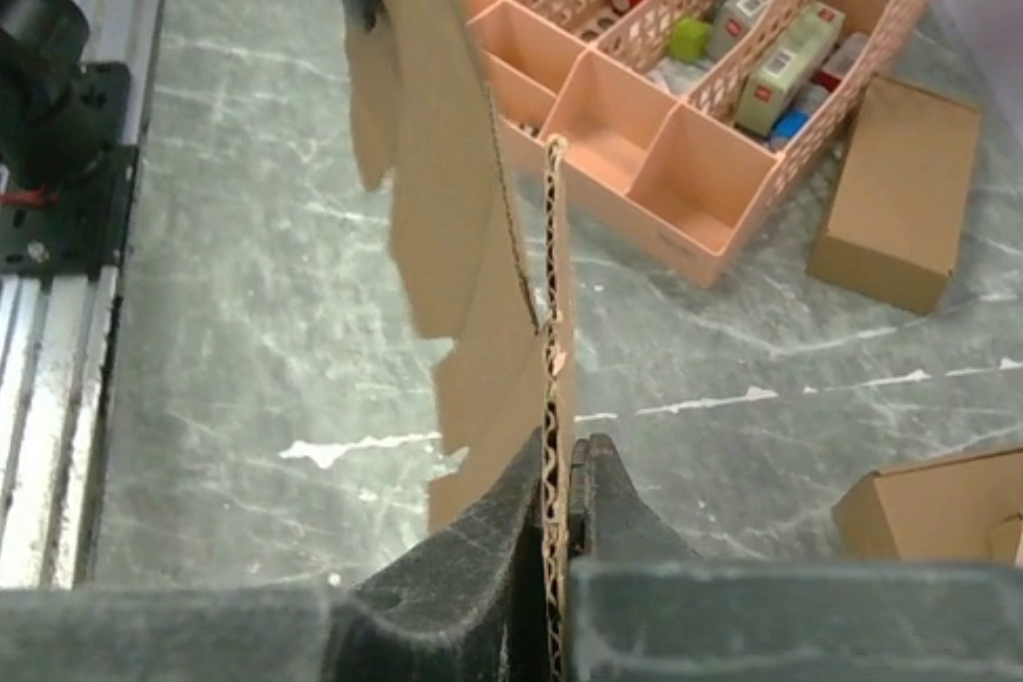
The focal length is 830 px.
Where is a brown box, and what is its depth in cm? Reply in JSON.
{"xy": [891, 229], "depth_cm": 58.9}
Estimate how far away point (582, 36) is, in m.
0.719
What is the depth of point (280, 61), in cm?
68.1
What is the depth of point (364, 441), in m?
0.524
